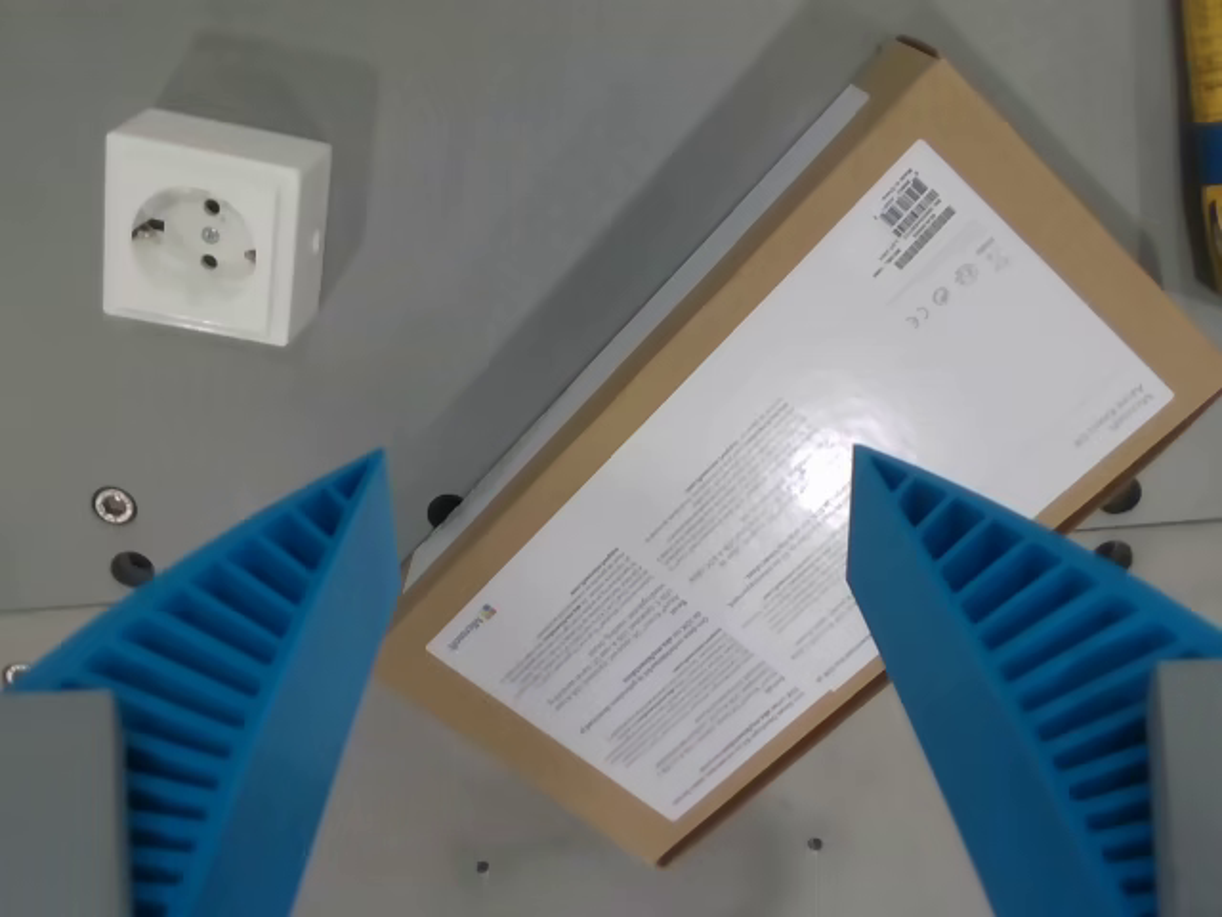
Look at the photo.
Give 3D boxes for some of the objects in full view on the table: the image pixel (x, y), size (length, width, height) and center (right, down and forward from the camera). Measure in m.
- white power socket: [210, 226], [0.064, 0.062, 0.049], [-0.132, -0.081, 0.401] m

